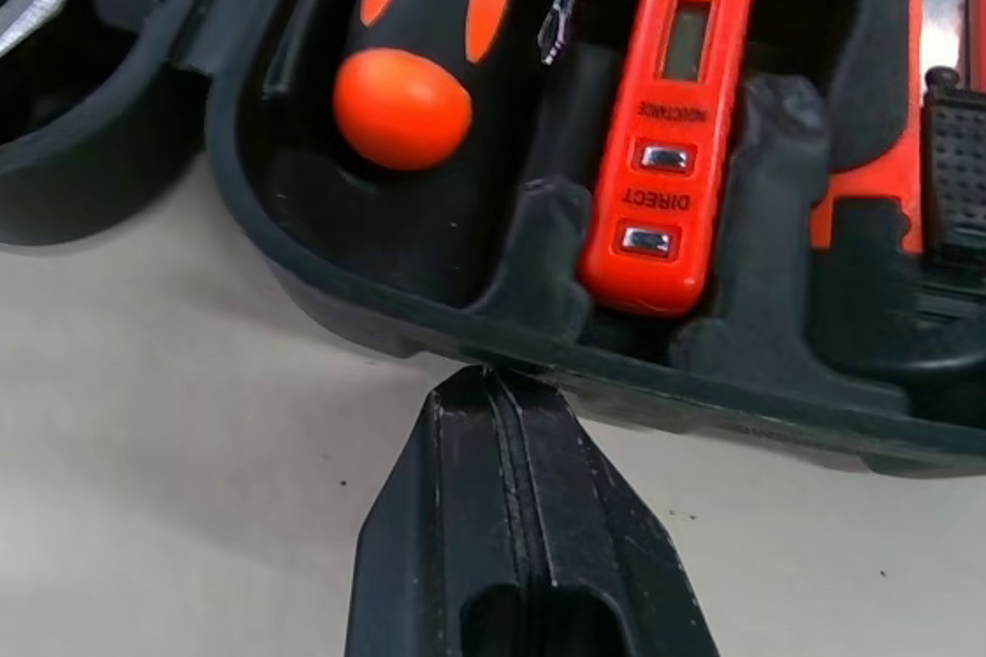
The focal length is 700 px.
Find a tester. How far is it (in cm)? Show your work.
Pixel: (668, 123)
Endpoints: (614, 109), (731, 130)
Size in the image = √((731 − 614)² + (130 − 109)²) = 119 px
True size ≈ 1.7 cm
Distance = focal length × true size / size in the image = 700 × 1.7 / 119 = 10.0 cm
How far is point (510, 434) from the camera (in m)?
0.079
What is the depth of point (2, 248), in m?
0.114
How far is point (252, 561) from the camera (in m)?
0.101
